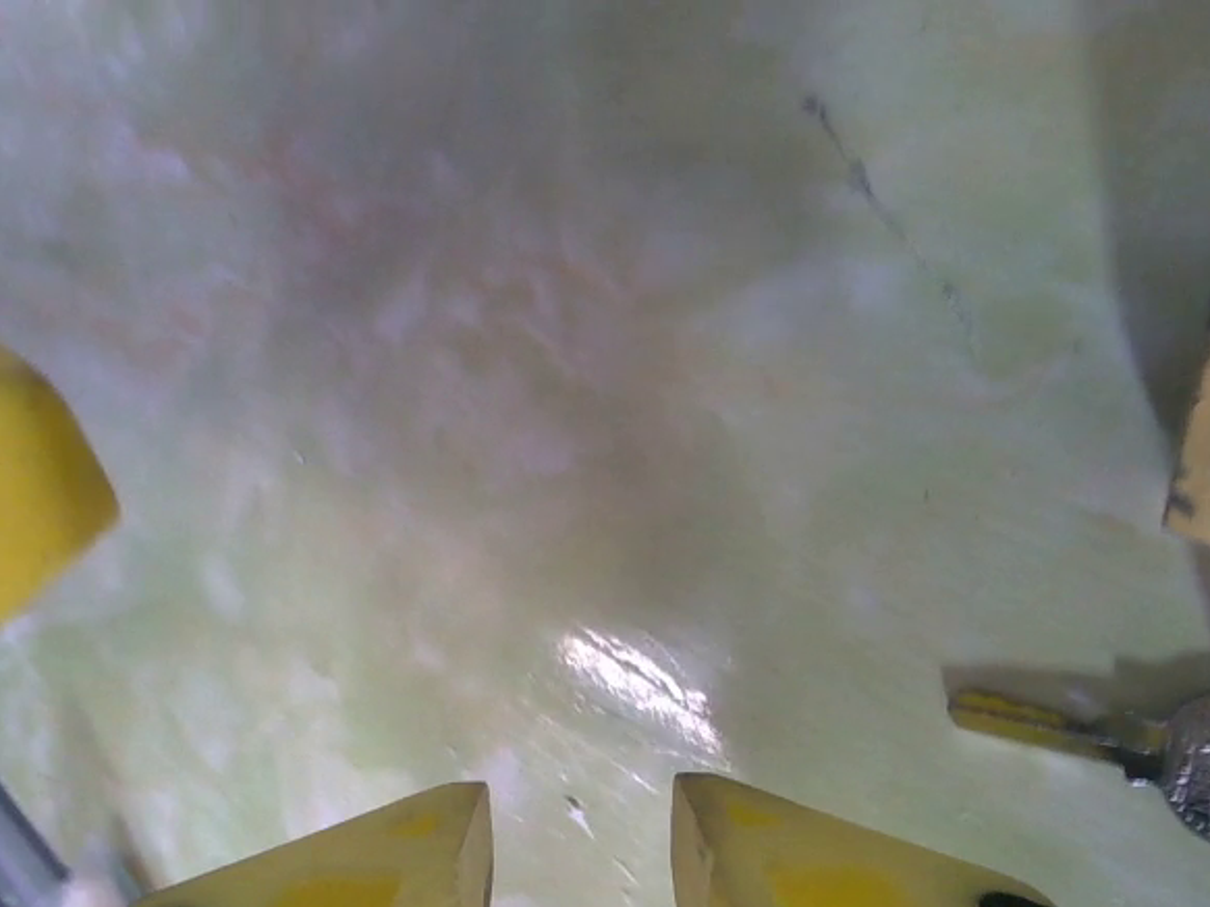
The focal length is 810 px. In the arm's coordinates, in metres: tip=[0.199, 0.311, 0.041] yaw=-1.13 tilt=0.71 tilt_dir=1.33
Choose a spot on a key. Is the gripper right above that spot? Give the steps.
Key: pixel (1175, 756)
Going straight down, the gripper lands at: (693, 747)
Error right in the image: about 0.057 m
Error up in the image: about 0.008 m
Image right, in the arm's axes = (cos(yaw), sin(yaw)) = (cos(-1.13), sin(-1.13)) = (0.427, -0.904)
Image up, in the arm's axes = (-sin(yaw), cos(yaw)) = (0.904, 0.427)
Move = error right * image right + error up * image up = 0.057 * (0.427, -0.904) + 0.008 * (0.904, 0.427) = (0.032, -0.048) m
New position = tip + move = (0.199, 0.311) + (0.032, -0.048) = (0.231, 0.263) m
Distance to move = sqrt(0.032^2 + (-0.048)^2) = 0.058 m
Lined up (within 0.02 m)? 0.058 >= 0.02, so no
